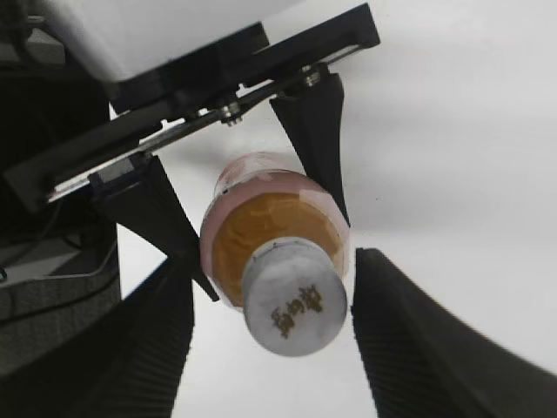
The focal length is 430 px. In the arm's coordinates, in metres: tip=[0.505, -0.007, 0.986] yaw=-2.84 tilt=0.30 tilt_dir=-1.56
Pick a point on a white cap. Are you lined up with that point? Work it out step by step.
White cap: at (295, 305)
Spot straight below the gripper: (276, 282)
Offset right in the picture ≈ 0.003 m
Offset up in the picture ≈ -0.003 m
Picture right, in the arm's axes = (cos(yaw), sin(yaw)) = (cos(-2.84), sin(-2.84)) = (-0.955, -0.297)
Picture up, in the arm's axes = (-sin(yaw), cos(yaw)) = (0.297, -0.955)
Move = offset right × picture right + offset up × picture up = 0.003 × (-0.955, -0.297) + (-0.003) × (0.297, -0.955) = (-0.004, 0.002) m
Target = tip + move = (0.505, -0.007) + (-0.004, 0.002) = (0.501, -0.005) m
Distance to move = √((-0.004)² + 0.002²) = 0.004 m
Lined up (within 0.02 m)? 0.004 < 0.02, so yes
